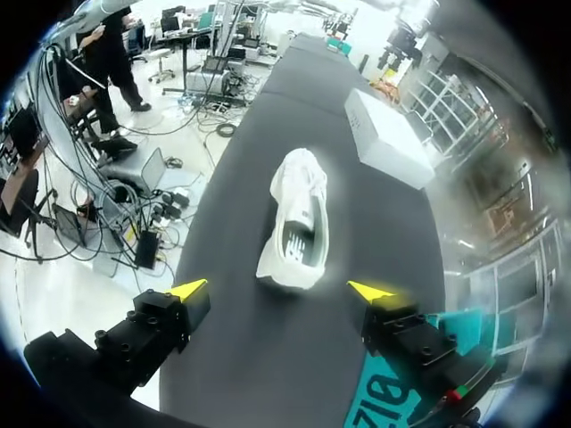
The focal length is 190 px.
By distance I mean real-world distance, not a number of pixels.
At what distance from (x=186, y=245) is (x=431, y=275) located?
0.620 m

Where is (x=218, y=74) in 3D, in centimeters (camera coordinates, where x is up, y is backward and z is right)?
(141.9, -141.8, -61.0)

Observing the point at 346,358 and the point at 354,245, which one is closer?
the point at 346,358

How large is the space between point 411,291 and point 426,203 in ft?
1.188

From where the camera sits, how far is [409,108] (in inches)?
137.94

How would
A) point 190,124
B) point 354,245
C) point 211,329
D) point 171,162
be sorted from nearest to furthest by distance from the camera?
point 211,329 → point 354,245 → point 171,162 → point 190,124

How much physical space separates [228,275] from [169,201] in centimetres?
85.6

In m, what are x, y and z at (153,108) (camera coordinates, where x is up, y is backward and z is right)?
(1.176, -1.457, -1.373)

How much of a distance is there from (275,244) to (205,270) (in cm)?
13.1

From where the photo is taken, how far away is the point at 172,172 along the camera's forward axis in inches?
42.37

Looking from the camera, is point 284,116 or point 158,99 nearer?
point 284,116

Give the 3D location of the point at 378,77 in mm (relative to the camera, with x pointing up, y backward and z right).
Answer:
(3460, -3230, 2471)

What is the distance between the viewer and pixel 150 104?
4.727 feet

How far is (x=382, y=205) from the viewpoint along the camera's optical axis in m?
0.451

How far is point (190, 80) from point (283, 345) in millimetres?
2228

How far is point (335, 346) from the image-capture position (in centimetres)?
26.7

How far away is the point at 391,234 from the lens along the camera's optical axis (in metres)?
0.415

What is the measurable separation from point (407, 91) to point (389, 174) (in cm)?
494.1

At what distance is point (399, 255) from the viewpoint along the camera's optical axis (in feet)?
1.285

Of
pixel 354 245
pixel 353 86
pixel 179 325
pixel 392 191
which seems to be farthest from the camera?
pixel 353 86

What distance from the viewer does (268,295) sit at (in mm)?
287

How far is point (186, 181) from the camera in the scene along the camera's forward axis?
42.44 inches

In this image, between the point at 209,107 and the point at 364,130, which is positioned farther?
the point at 209,107
